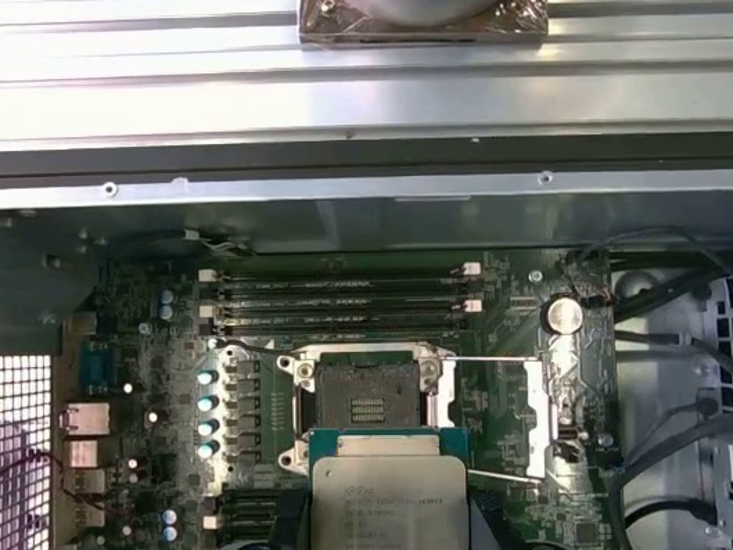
Query: From the camera, how far is pixel (293, 136)?
Result: 352 mm from the camera.
Query: Need depth of pixel (433, 398) from the camera.
Result: Roughly 305 mm.
Query: what's the real distance pixel (293, 136) to pixel (209, 308)
Result: Somewhere around 124 mm.
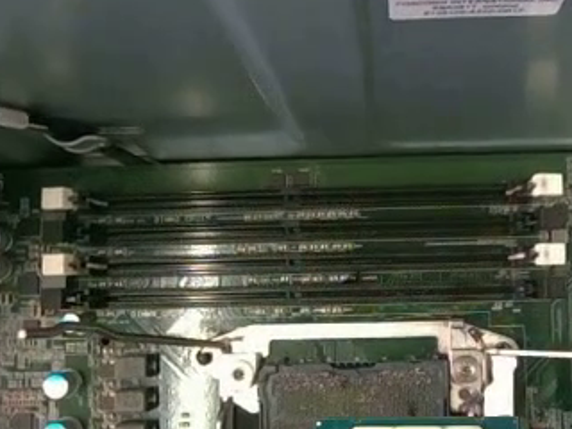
Query: From the camera, how far is pixel (15, 59)?
Result: 158 mm from the camera.
Query: Need depth of pixel (378, 274) from the camera.
Result: Roughly 222 mm.
Query: what's the real distance pixel (378, 274) to pixel (15, 59)
Result: Somewhere around 118 mm.
